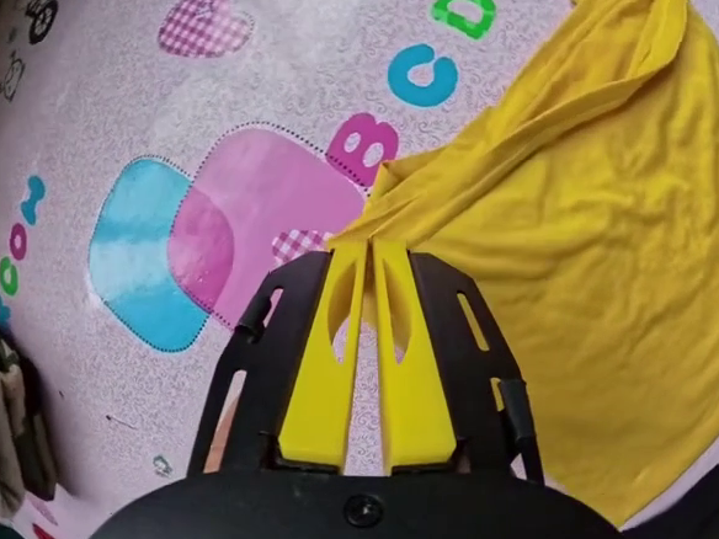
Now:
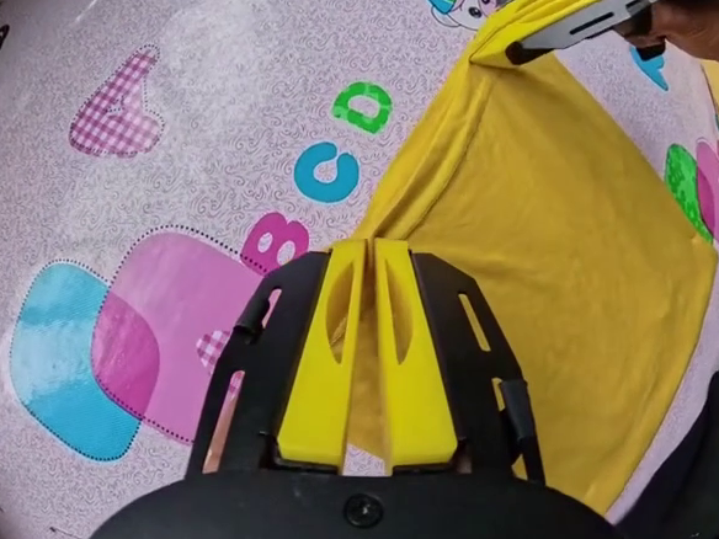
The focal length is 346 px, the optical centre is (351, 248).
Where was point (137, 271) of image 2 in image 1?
[220, 166]
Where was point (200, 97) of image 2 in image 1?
out of view
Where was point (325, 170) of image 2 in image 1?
[421, 73]
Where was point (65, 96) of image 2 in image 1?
[154, 4]
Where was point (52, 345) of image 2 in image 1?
[131, 238]
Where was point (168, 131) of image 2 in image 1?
[257, 30]
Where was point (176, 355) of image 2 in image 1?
[251, 250]
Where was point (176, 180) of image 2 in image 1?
[264, 77]
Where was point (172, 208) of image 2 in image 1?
[260, 105]
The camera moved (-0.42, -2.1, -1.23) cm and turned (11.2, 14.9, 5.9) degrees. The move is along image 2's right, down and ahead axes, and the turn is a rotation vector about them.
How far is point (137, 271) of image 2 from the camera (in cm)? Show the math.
Same point in image 1: (220, 166)
Lens distortion: too large to triangulate
Depth ≈ 25.2 cm
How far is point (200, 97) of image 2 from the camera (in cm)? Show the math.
Same point in image 1: out of view, so can't triangulate
Depth ≈ 27.4 cm
